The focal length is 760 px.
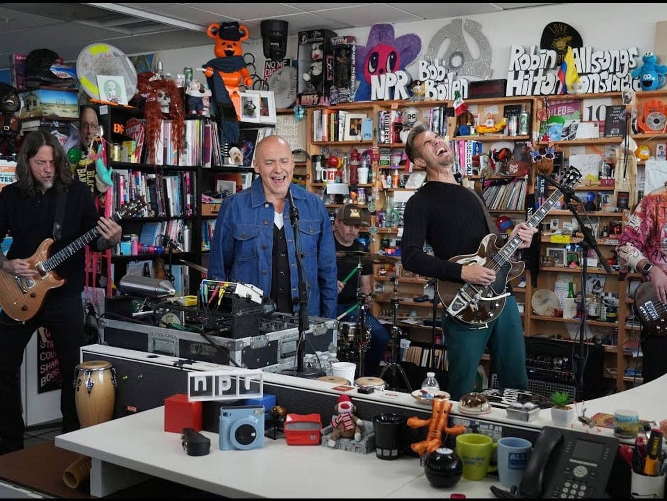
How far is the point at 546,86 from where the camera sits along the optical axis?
227 inches

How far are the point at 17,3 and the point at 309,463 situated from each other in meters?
5.65

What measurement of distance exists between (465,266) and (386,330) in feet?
7.71

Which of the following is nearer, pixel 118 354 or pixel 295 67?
pixel 118 354

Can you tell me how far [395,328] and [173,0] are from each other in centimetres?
316

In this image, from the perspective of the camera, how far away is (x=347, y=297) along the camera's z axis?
5.11 metres

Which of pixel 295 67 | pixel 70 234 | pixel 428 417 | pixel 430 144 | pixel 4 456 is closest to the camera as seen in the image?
pixel 428 417

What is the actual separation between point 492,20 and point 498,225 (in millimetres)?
1649

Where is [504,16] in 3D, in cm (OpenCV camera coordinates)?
(136, -186, 601)

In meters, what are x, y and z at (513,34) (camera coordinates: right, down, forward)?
(1.43, -1.71, 5.98)

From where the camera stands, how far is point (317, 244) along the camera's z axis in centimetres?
360

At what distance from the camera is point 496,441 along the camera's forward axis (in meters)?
1.94

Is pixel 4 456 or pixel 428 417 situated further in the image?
pixel 4 456

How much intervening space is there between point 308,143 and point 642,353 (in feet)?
11.9

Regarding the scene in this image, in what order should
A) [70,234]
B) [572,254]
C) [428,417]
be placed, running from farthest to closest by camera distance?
[572,254] → [70,234] → [428,417]

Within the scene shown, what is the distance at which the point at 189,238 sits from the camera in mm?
6207

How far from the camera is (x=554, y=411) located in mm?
1895

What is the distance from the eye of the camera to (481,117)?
6.17 meters

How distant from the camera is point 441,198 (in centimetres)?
345

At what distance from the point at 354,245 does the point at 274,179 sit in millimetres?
2130

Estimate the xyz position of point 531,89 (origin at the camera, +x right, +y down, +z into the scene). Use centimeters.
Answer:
(153, -125, 584)

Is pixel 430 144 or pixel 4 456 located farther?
pixel 430 144

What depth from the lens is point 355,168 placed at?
6740mm
